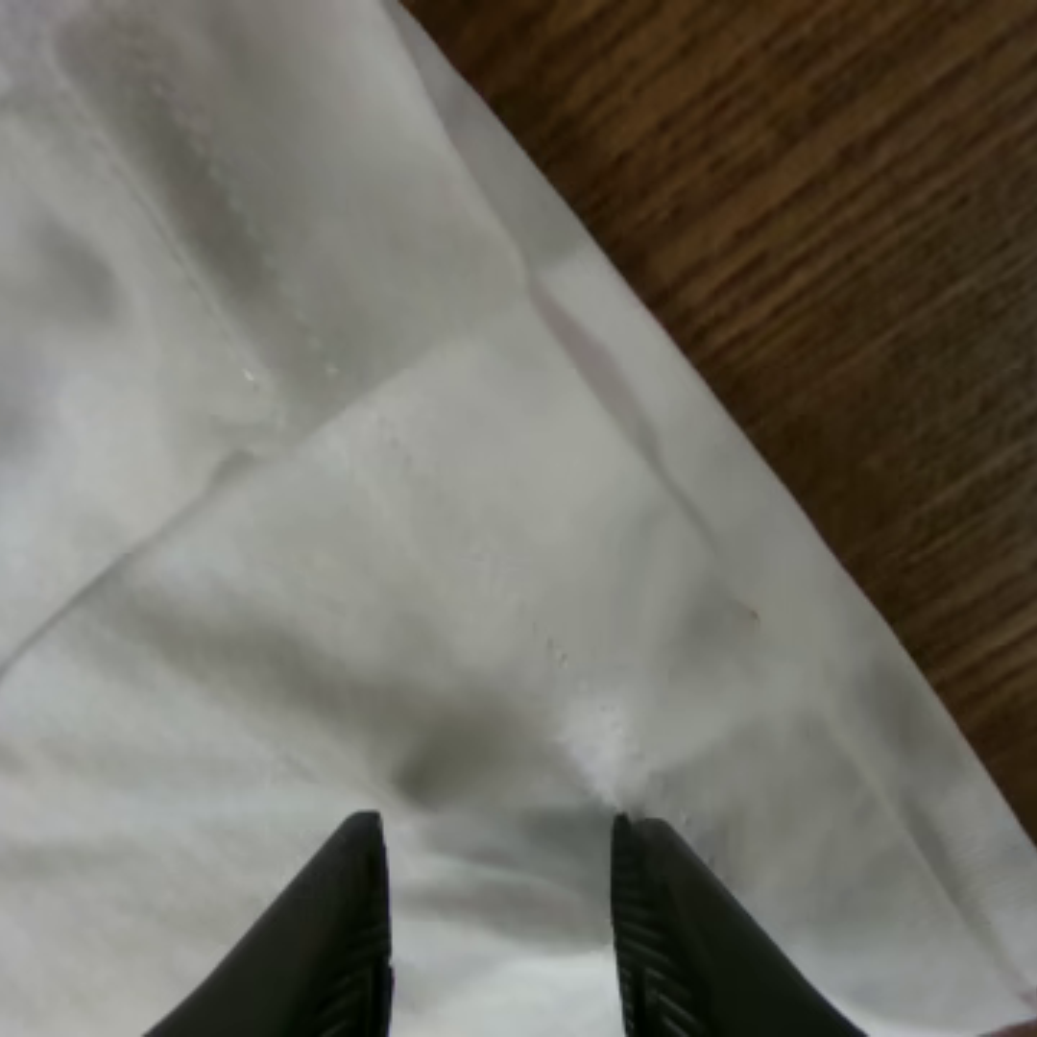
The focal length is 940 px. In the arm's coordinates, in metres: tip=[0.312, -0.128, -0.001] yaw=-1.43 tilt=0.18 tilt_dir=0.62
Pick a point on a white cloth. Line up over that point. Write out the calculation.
White cloth: at (200, 508)
Where the gripper would land: (526, 810)
Gap right in the picture ≈ -0.034 m
Gap up in the picture ≈ 0.033 m
Picture right, in the arm's axes = (cos(yaw), sin(yaw)) = (cos(-1.43), sin(-1.43)) = (0.140, -0.990)
Picture up, in the arm's axes = (-sin(yaw), cos(yaw)) = (0.990, 0.140)
Move = gap right × picture right + gap up × picture up = -0.034 × (0.140, -0.990) + 0.033 × (0.990, 0.140) = (0.028, 0.038) m
New position = tip + move = (0.312, -0.128) + (0.028, 0.038) = (0.340, -0.090) m
Length of the move = √(0.028² + 0.038²) = 0.047 m
Already lined up (within 0.02 m)? 0.047 ≥ 0.02, so no
